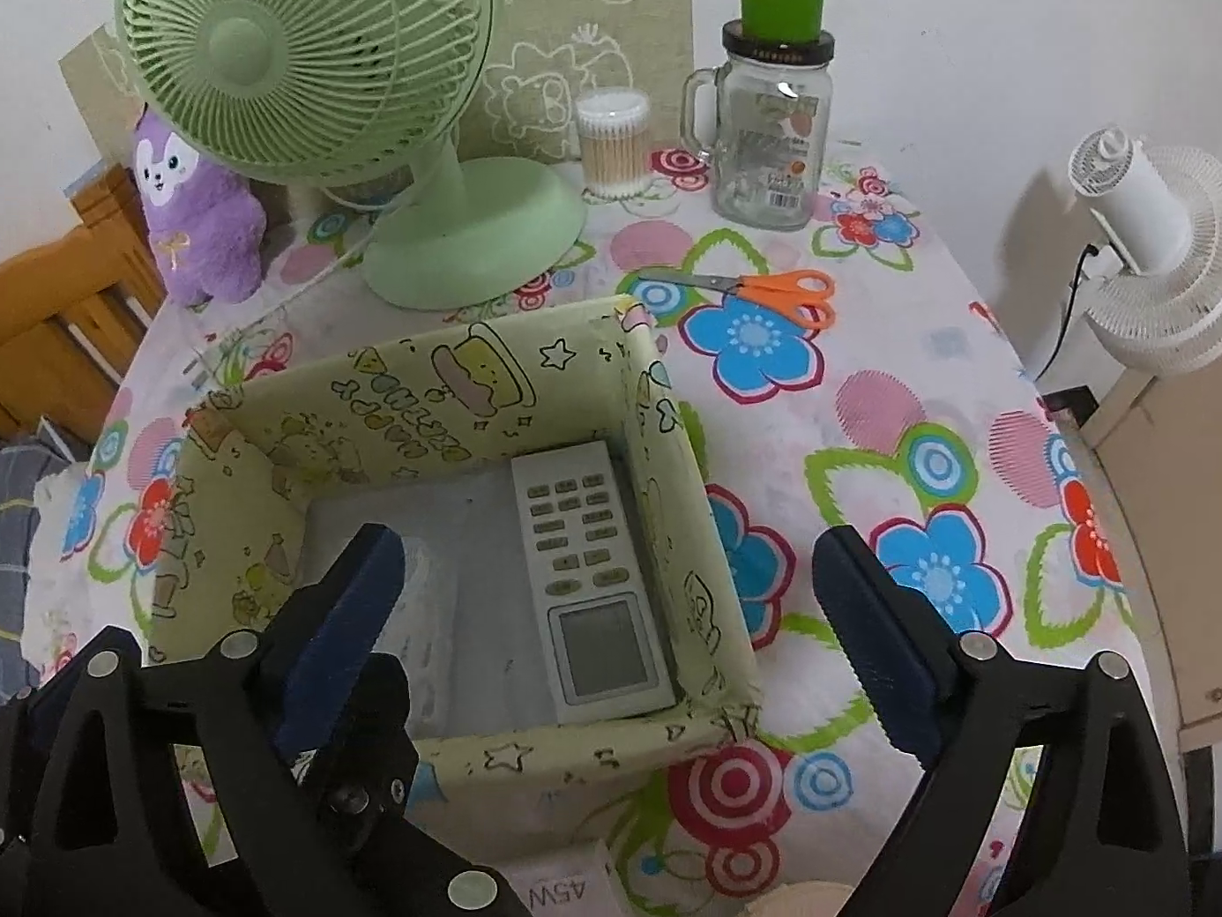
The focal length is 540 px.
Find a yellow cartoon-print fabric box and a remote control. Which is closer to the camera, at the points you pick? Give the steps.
Yellow cartoon-print fabric box: pixel (520, 384), depth: about 21.3 cm
Remote control: pixel (603, 655), depth: about 18.3 cm
Compare the depths: 18.3 < 21.3
Closer to the camera: remote control
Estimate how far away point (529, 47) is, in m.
0.38
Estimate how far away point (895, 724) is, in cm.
6.8
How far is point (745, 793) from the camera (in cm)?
16.5
